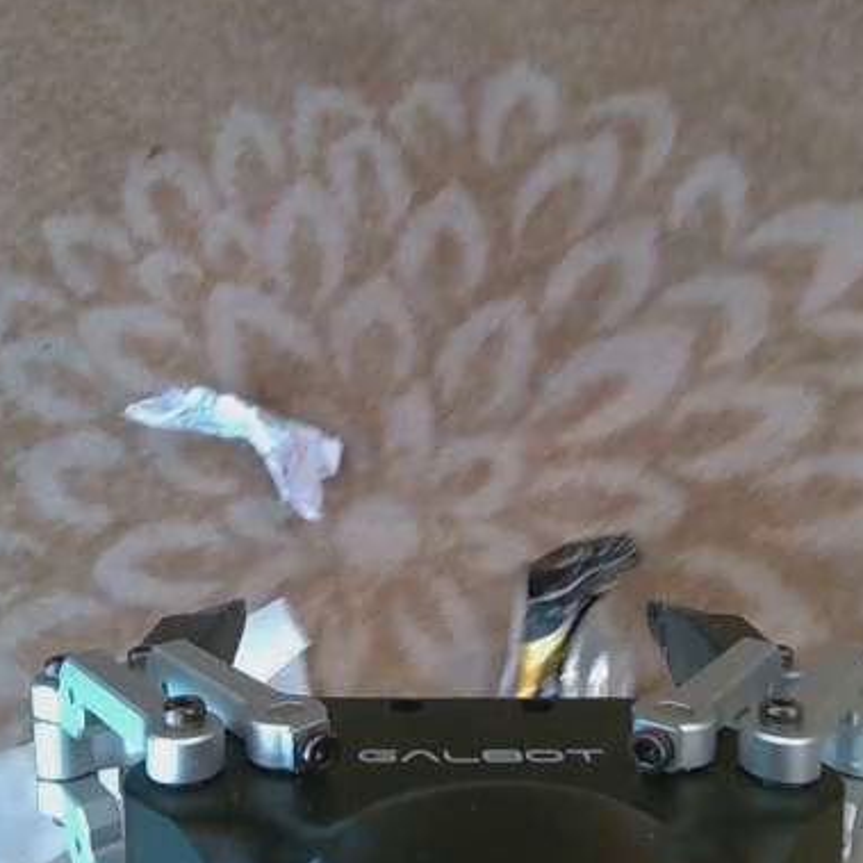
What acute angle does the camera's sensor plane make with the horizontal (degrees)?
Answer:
21
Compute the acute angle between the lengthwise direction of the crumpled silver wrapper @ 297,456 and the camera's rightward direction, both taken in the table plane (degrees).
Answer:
29
